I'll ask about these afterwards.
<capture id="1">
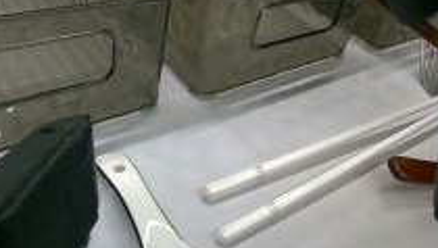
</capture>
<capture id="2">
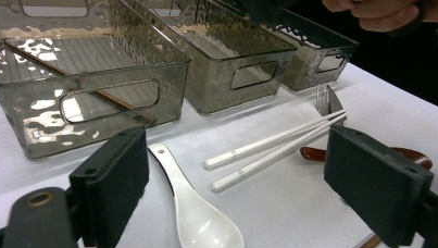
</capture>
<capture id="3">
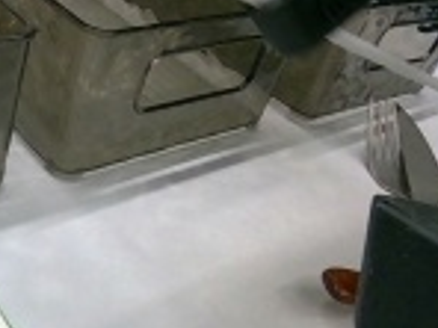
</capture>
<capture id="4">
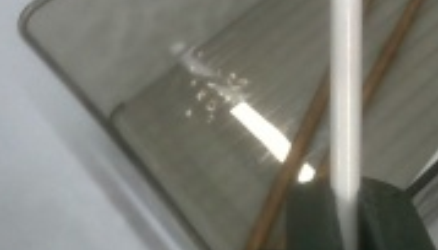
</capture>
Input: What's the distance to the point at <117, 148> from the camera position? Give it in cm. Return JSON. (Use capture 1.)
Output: {"estimate_cm": 25.0}
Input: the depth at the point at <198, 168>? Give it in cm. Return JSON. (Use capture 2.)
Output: {"estimate_cm": 23.1}
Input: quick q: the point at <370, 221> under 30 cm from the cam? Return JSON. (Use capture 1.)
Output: {"estimate": true}
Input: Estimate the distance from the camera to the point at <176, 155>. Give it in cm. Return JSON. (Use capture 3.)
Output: {"estimate_cm": 34.0}
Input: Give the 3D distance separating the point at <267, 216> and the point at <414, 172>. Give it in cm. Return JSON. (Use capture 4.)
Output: {"estimate_cm": 6.9}
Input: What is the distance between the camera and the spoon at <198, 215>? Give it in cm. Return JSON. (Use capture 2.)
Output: {"estimate_cm": 18.4}
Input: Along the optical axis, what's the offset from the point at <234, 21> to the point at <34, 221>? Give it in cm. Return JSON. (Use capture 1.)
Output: {"estimate_cm": -19.3}
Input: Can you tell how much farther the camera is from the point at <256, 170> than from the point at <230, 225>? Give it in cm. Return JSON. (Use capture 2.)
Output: {"estimate_cm": 6.8}
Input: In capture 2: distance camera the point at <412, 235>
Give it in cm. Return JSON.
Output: {"estimate_cm": 6.6}
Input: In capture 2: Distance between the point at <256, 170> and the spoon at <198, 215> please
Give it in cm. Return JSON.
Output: {"estimate_cm": 8.5}
